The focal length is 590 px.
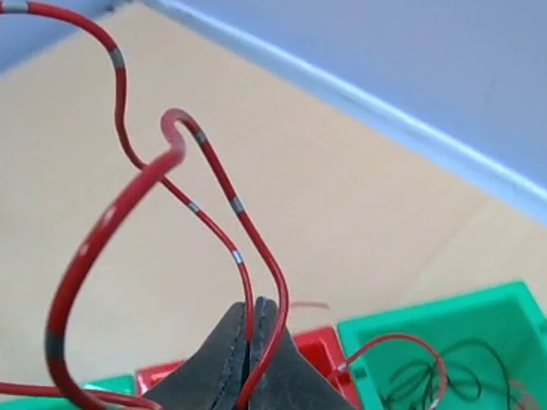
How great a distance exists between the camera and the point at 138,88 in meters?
0.63

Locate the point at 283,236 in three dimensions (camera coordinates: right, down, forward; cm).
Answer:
(0.8, 2.7, 48.8)

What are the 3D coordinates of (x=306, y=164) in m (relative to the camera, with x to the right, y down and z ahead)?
(0.030, -0.037, 0.540)

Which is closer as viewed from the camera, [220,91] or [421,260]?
[421,260]

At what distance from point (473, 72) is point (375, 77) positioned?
111 mm

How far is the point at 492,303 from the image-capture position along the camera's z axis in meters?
0.35

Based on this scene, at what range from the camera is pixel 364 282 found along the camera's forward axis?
0.45 m

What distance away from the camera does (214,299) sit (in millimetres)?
454

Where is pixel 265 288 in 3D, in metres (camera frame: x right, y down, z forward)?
(-0.006, 0.066, 0.455)

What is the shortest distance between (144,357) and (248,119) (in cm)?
26.2

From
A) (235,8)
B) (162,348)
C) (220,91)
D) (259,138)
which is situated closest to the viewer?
(162,348)

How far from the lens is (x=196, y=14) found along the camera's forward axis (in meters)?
0.72

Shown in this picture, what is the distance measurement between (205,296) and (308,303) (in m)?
0.08

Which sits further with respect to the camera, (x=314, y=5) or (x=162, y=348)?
(x=314, y=5)

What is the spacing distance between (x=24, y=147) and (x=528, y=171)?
0.47 metres

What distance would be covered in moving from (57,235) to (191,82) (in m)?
0.22

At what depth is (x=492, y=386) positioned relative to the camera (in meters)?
0.37

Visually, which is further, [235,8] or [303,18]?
[235,8]

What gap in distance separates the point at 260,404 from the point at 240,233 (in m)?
0.41

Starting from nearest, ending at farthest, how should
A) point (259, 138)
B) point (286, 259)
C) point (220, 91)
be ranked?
point (286, 259) → point (259, 138) → point (220, 91)

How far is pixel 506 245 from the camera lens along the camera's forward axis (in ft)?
1.53

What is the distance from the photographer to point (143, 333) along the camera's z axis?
17.31 inches

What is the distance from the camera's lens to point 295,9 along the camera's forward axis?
60.5 cm
